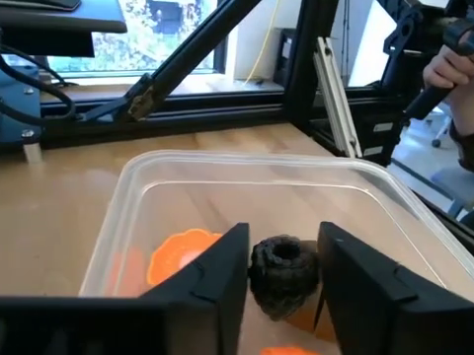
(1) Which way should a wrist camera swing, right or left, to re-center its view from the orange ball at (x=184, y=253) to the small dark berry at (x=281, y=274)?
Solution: right
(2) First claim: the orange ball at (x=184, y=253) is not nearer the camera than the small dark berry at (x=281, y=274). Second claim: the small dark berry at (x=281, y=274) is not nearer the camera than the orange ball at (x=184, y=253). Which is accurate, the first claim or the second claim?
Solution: the first claim
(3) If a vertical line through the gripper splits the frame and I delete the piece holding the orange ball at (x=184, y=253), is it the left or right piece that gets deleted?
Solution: left
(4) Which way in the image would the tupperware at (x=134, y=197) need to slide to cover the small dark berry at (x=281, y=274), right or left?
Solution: right
